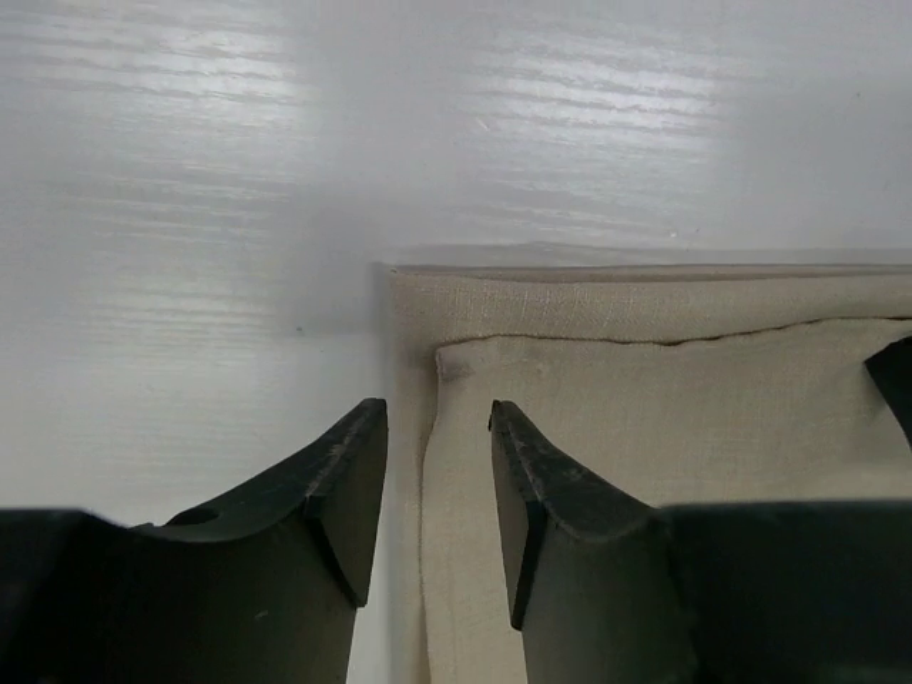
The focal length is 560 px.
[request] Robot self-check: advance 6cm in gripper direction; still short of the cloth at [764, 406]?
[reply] no
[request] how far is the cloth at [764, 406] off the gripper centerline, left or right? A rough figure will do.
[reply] 5in to the right
